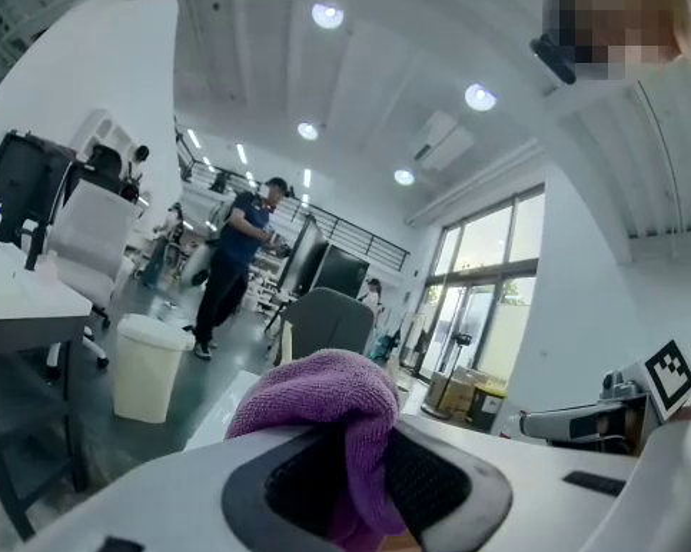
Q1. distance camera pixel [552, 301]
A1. 85.9 in.

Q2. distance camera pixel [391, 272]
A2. 262.9 in.

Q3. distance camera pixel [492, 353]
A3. 120.0 in.

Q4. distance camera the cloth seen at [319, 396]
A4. 3.0 in.

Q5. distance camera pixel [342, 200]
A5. 267.2 in.

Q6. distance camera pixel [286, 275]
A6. 47.4 in.

